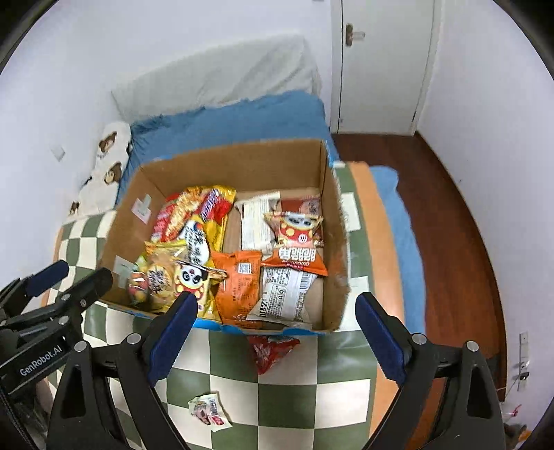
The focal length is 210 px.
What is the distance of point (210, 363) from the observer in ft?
0.87

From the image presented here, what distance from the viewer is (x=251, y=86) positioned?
125.8 cm

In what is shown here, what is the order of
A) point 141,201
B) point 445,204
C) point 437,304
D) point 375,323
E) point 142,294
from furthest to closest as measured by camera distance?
1. point 445,204
2. point 437,304
3. point 141,201
4. point 142,294
5. point 375,323

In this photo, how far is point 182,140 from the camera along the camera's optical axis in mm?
1139

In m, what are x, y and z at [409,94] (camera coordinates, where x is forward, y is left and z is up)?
(1.314, -1.199, 1.270)

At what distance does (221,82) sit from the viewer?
1210mm

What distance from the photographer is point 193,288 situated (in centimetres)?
25.6

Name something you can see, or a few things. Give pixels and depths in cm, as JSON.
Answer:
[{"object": "red packet", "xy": [272, 350], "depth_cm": 24.5}, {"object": "white wrapped bar", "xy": [284, 294], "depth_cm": 26.2}, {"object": "orange pouch", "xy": [239, 280], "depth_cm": 28.2}, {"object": "small crumpled wrapper", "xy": [209, 410], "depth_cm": 21.6}, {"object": "checkered blanket", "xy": [287, 391], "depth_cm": 23.2}]

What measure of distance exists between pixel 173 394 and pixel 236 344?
0.508 ft

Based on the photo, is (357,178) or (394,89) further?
(394,89)

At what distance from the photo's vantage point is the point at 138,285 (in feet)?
0.92

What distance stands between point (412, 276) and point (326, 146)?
231mm

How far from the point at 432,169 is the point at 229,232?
1.95 m

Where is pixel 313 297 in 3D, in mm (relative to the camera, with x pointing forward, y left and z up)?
(287, -53, -86)

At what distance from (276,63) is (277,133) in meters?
0.66

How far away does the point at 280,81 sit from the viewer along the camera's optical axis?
4.073 ft

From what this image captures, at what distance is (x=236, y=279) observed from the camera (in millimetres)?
281

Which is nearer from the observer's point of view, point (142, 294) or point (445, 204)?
point (142, 294)
